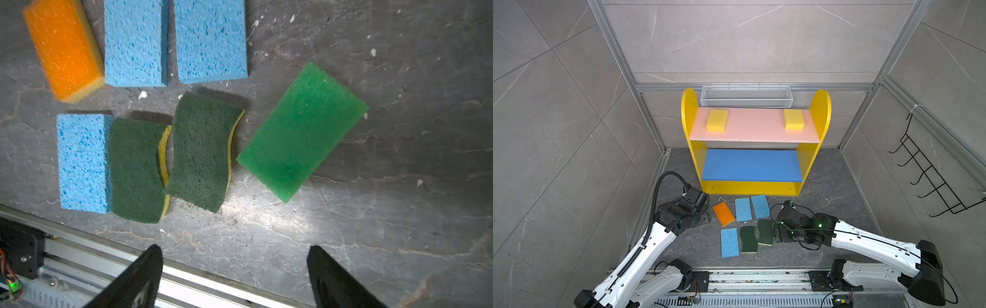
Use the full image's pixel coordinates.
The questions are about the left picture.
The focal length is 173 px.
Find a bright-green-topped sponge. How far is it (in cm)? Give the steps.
Position in the image: (302, 133)
Edge pixels: (274, 108), (327, 155)
Span in the image = √((327 − 274)² + (155 − 108)²) = 71 px
True span ≈ 6.7 cm
Depth = focal length × true span / span in the image = 173 × 6.7 / 71 = 16.3 cm
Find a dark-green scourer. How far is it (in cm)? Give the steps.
Position in the image: (202, 152)
Edge pixels: (190, 203), (212, 97)
Span in the image = √((212 − 190)² + (203 − 97)²) = 108 px
True span ≈ 11.0 cm
Depth = focal length × true span / span in the image = 173 × 11.0 / 108 = 17.6 cm
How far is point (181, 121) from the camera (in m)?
0.19
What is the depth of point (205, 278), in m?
0.22
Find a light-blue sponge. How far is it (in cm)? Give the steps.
Position in the image: (82, 162)
Edge pixels: (82, 211), (85, 114)
Span in the image = √((85 − 82)² + (211 − 114)²) = 97 px
True span ≈ 12.1 cm
Depth = focal length × true span / span in the image = 173 × 12.1 / 97 = 21.6 cm
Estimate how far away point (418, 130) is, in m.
0.17
